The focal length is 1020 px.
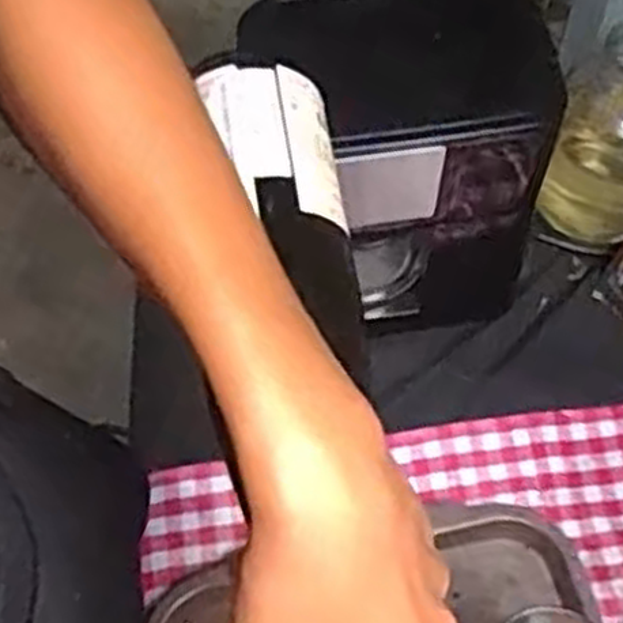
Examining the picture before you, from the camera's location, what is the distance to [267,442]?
0.317 m

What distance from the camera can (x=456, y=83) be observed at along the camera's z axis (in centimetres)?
64.3

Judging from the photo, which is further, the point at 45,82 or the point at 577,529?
the point at 577,529

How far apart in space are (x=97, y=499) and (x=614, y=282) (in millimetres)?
470

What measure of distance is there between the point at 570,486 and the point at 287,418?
50.2 centimetres

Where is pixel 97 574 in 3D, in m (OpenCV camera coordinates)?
(-0.111, 0.136, 0.550)

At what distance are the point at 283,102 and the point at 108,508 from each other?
0.844 ft

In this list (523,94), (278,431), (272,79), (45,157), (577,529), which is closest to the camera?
(278,431)

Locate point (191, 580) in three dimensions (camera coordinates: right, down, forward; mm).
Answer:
(-83, 187, 736)

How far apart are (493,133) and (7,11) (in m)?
0.341

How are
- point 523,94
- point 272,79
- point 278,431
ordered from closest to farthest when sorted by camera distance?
point 278,431 < point 272,79 < point 523,94

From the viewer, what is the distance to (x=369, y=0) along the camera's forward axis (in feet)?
2.203

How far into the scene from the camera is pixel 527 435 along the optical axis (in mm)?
787

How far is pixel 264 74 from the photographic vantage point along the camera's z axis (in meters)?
0.464

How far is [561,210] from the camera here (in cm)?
87.1

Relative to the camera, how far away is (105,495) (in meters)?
0.585

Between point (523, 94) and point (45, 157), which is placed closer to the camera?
point (45, 157)

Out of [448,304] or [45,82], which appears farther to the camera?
[448,304]

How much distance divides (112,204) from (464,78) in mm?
361

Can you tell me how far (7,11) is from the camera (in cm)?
33.9

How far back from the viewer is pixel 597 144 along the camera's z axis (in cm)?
81.6

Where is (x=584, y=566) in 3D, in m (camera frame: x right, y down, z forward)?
(0.195, 0.181, 0.733)
